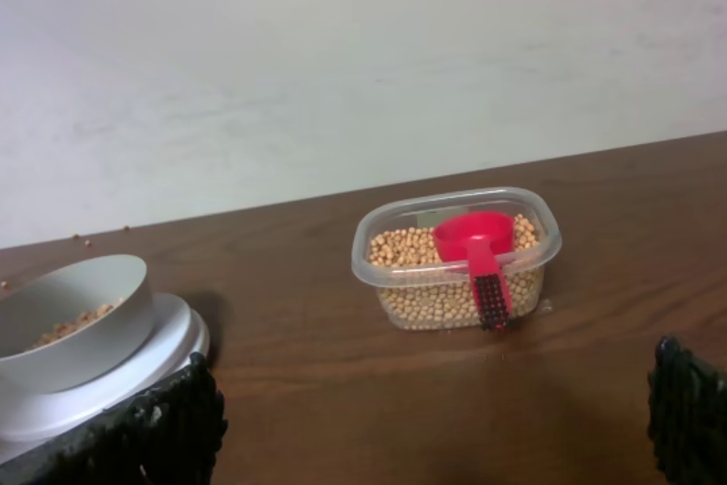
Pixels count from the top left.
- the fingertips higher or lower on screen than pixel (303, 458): higher
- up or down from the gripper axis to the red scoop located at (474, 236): down
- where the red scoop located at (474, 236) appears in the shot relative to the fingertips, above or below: above
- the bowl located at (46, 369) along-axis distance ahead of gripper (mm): 144
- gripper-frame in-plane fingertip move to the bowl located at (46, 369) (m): left: 0.243 and down: 0.119
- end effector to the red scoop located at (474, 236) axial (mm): 240
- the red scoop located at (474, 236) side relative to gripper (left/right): right
